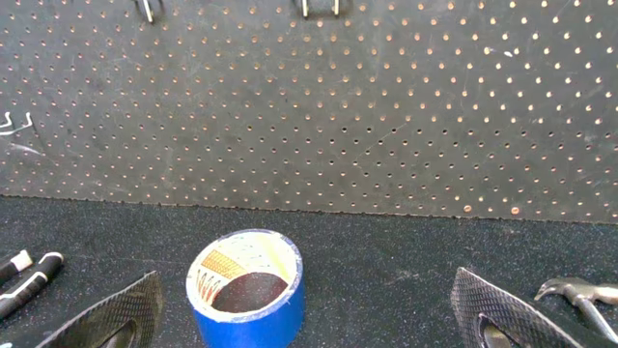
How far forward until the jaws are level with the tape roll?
0.129 m
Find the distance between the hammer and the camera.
0.256 m
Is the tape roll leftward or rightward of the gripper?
Left
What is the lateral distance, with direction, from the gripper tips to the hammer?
Right: 0.222 m
